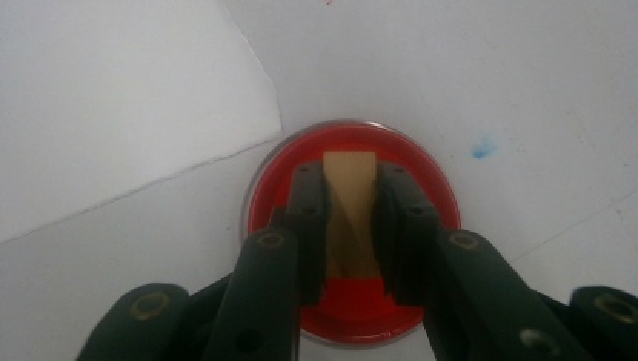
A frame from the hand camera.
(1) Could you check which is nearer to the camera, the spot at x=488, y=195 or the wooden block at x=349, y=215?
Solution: The wooden block at x=349, y=215.
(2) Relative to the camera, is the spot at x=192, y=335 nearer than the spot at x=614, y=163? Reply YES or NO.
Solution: YES.
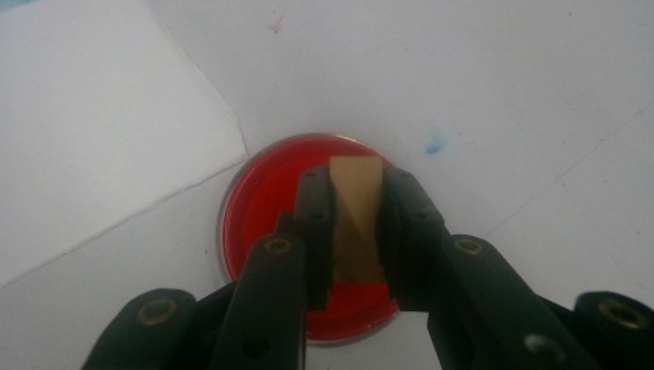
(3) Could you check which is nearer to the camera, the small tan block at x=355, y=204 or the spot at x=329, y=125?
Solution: The small tan block at x=355, y=204.
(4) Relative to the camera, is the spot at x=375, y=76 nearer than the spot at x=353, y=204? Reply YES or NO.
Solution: NO.
